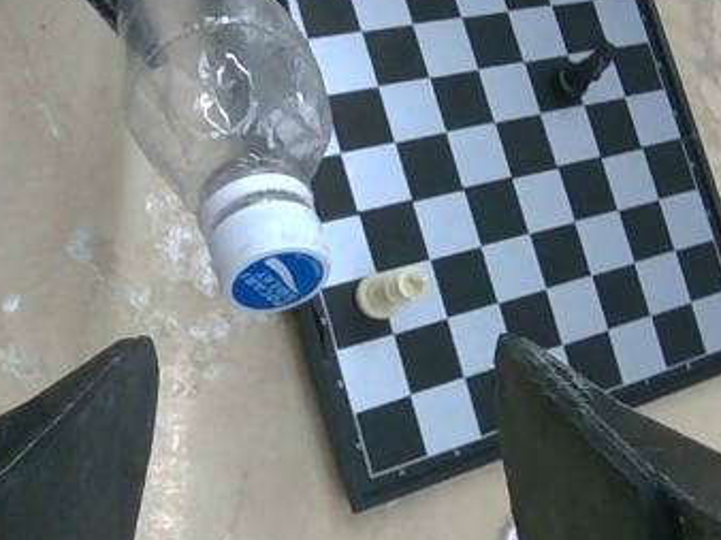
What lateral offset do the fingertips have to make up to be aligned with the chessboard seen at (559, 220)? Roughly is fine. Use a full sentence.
The off-center distance of the chessboard from the gripper centerline is 0.14 meters to the right.
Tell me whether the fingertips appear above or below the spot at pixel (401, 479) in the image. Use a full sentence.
The fingertips appear above the spot at pixel (401, 479) in the image.
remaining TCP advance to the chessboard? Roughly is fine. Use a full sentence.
The along-axis distance from the fingertips to the chessboard works out to 0.27 meters.
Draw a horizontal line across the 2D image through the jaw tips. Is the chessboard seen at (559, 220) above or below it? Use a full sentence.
In the 2D image, the chessboard seen at (559, 220) is above the jaw tips.
